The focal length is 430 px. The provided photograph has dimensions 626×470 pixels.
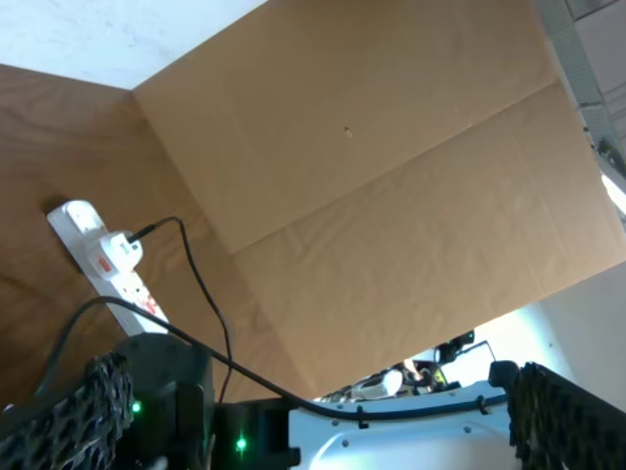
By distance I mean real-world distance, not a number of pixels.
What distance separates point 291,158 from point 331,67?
0.647ft

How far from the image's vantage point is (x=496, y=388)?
34.5cm

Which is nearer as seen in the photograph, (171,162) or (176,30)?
(176,30)

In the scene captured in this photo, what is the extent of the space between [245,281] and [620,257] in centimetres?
80.3

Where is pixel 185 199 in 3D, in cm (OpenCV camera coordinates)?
(-26.6, -7.5, 89.4)

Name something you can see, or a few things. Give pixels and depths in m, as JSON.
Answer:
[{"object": "brown cardboard wall", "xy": [398, 171], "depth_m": 0.873}, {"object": "white socket", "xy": [104, 255], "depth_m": 0.498}]

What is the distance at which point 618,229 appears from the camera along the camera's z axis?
2.781 ft

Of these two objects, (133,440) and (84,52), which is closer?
(133,440)

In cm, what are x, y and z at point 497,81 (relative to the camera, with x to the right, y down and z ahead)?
(35.8, -29.7, 80.8)

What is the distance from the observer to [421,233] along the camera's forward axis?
0.900 meters

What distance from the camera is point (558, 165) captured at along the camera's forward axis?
834 millimetres

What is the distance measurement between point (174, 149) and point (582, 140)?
83.2 centimetres

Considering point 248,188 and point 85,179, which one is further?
point 248,188

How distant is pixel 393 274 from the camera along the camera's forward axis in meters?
0.931

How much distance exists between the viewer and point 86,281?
0.517m

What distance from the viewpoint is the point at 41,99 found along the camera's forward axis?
23.73 inches

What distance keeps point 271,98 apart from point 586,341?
343.1 centimetres

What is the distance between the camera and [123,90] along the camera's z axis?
861mm
